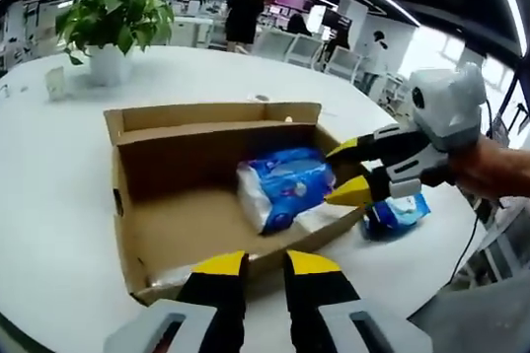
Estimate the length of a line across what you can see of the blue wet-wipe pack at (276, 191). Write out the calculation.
Actual span ≈ 12.6 cm
Edge pixels: (241, 203), (331, 173)
Apparent span = √((331 - 241)² + (203 - 173)²) = 95 px
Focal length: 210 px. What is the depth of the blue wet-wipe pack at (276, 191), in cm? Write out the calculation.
Distance = focal length × actual span / apparent span = 210 × 12.6 / 95 = 27.9 cm
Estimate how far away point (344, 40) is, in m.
2.88
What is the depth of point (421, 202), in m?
0.34
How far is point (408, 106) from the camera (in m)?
4.09
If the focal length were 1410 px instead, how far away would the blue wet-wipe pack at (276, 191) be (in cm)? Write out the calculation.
Distance = focal length × actual span / apparent span = 1410 × 12.6 / 95 = 187.0 cm
